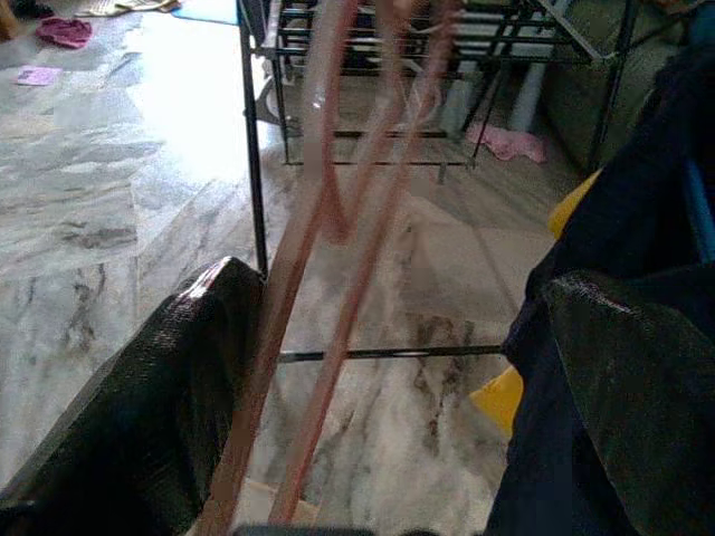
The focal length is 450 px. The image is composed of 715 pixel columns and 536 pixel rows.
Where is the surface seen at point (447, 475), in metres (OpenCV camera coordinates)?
(0.156, 0.371, 0.788)

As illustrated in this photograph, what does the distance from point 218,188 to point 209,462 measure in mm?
1238

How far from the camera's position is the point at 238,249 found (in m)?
1.092

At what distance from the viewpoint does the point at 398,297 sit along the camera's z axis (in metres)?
1.025

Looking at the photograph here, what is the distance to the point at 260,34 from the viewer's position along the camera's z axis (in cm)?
65.9

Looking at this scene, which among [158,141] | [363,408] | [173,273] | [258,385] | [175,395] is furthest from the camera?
[158,141]

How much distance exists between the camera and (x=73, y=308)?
0.949 metres

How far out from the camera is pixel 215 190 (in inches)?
48.22

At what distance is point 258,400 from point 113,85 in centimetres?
178.5

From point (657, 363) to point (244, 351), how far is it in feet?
0.227

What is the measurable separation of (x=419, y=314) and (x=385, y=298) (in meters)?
0.082

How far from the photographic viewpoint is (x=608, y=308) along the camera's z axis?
80mm

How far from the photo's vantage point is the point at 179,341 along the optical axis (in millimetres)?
67

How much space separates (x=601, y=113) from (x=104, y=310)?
1008mm

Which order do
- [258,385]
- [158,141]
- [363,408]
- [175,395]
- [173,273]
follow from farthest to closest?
[158,141] → [173,273] → [363,408] → [258,385] → [175,395]

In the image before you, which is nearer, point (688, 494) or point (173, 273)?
point (688, 494)

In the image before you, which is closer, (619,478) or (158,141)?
(619,478)

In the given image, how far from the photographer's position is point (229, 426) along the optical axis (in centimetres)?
8.1

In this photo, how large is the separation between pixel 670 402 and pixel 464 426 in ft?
2.782

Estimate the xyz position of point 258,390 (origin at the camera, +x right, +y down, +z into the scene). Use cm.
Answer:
(-2.0, 2.6, 9.1)

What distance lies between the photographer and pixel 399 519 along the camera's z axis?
736 mm

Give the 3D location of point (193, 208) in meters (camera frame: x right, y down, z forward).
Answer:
(-0.426, -0.141, 1.175)

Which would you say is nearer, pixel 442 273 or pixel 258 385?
pixel 258 385
